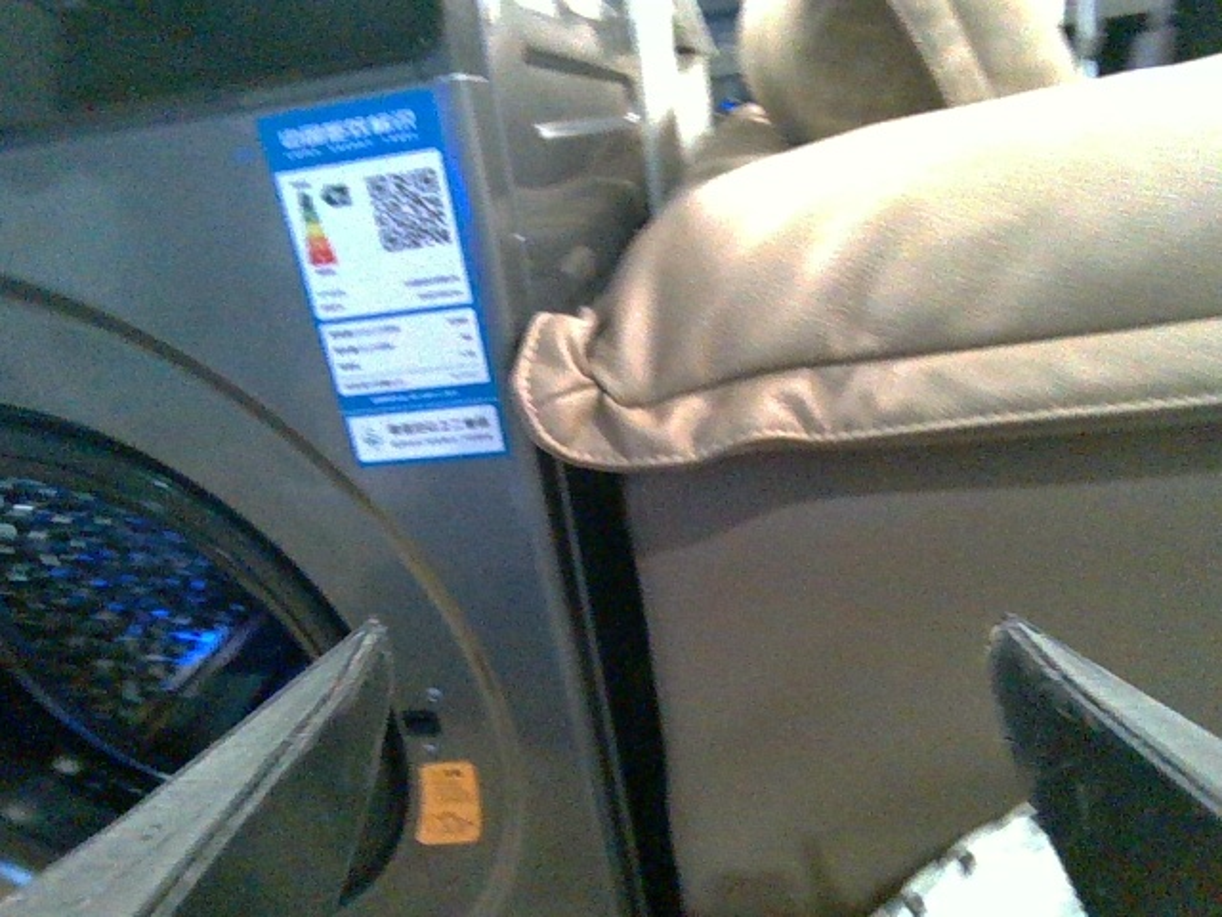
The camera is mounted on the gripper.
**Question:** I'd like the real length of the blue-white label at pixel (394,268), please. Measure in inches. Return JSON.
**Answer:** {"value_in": 5.1}

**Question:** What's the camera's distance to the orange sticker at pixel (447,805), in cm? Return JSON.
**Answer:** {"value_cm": 40.3}

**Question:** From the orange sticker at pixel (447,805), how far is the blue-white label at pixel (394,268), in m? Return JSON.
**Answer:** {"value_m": 0.284}

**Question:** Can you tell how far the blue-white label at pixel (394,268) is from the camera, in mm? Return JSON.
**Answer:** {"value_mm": 269}

